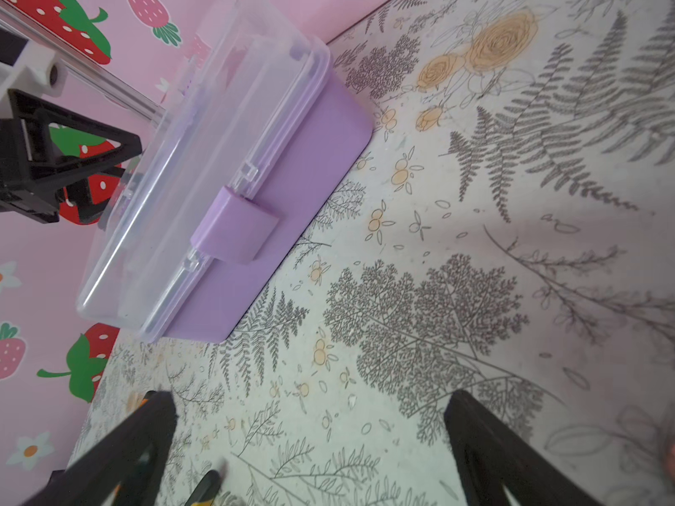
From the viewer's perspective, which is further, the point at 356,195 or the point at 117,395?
the point at 117,395

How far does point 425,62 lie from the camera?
0.230 metres

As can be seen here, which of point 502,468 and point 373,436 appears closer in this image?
point 502,468

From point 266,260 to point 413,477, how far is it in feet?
0.571

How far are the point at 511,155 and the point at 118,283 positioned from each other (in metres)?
0.273

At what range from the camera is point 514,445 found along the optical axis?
74mm

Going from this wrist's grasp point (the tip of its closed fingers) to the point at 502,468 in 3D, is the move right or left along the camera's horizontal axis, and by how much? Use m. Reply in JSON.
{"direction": "right", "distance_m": 0.050}

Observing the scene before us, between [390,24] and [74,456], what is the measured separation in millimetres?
788

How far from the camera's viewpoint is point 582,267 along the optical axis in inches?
5.12

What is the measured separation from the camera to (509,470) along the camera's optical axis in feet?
0.235

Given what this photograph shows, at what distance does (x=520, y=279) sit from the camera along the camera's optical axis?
0.468ft

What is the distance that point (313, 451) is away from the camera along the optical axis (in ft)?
0.593

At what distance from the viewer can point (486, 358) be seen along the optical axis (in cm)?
14.1

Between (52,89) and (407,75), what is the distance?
0.323 meters

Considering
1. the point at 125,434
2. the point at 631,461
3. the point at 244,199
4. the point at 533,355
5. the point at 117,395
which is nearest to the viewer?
the point at 125,434

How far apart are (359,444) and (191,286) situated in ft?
0.517

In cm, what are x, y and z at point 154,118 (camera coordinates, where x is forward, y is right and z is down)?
(60.7, -42.1, -29.0)

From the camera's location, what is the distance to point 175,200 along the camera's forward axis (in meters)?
0.190

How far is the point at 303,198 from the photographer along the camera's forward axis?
0.764 ft

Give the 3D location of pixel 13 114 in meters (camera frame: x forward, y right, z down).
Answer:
(0.171, -0.221, -0.088)

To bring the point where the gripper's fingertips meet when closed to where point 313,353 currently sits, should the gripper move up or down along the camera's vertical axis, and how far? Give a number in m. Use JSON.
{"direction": "down", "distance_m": 0.019}

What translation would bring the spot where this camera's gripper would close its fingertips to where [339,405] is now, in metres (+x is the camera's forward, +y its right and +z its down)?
(0.085, 0.011, 0.041)

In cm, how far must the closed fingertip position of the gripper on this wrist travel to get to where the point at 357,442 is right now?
9.0

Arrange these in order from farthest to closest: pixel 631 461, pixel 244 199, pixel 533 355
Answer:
pixel 244 199 → pixel 533 355 → pixel 631 461

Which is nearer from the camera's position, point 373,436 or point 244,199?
point 373,436

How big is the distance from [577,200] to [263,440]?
0.235m

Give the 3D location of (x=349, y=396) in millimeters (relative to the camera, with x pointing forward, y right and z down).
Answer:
(178, 6, 82)
